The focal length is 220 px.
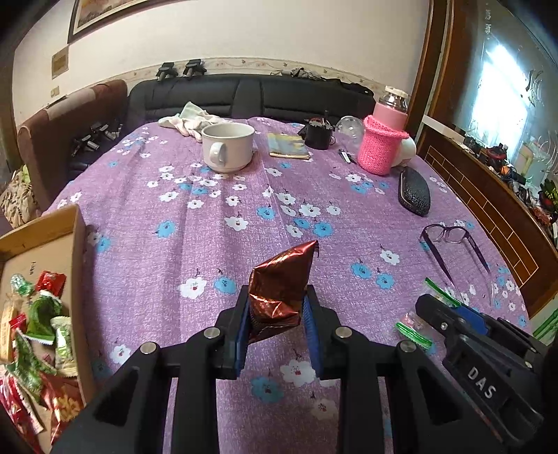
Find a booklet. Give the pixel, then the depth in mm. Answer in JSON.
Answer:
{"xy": [288, 146], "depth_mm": 423}

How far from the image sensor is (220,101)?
114.2 centimetres

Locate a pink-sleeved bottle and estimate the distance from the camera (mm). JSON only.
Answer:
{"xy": [382, 140], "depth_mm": 350}

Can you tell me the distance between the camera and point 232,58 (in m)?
1.128

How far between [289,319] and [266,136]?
446 mm

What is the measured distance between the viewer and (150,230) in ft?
0.717

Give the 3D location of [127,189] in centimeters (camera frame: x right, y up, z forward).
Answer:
(-23.0, 6.9, 26.5)

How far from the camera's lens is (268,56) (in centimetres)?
114.1

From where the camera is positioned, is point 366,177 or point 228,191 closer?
point 228,191

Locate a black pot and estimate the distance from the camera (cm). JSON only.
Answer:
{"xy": [318, 134], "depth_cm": 43.7}

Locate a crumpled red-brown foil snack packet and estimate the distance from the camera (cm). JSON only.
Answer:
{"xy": [283, 279], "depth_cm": 10.3}

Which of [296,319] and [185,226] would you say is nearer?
[296,319]

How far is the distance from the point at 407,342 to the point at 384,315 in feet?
0.444

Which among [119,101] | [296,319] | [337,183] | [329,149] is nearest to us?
[296,319]

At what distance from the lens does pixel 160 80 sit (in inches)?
40.71

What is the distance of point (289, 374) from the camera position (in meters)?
0.139

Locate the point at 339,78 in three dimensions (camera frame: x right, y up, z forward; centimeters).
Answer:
(46.8, 118.3, 125.7)

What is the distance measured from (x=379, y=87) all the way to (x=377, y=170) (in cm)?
151.1

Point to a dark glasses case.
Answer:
[414,191]

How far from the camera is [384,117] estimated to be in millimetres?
327

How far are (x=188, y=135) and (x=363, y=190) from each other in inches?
15.86

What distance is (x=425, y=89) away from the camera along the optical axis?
3.331 ft

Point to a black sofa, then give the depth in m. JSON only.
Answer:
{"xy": [244, 94], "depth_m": 1.136}
